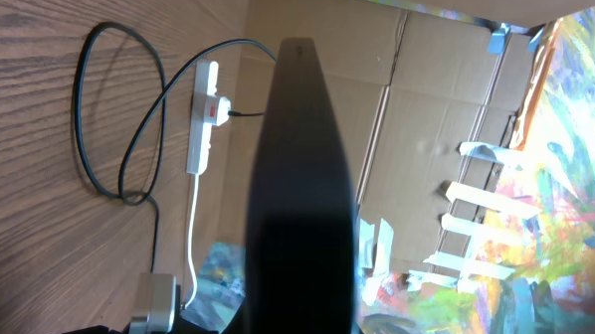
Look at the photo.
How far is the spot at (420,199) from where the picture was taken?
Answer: ~105.2 cm
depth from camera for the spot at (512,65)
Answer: ~94.0 cm
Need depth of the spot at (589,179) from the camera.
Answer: ~104.9 cm
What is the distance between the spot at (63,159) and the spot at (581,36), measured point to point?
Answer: ~126.7 cm
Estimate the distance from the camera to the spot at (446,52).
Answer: ~92.8 cm
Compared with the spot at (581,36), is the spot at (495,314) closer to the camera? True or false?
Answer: False
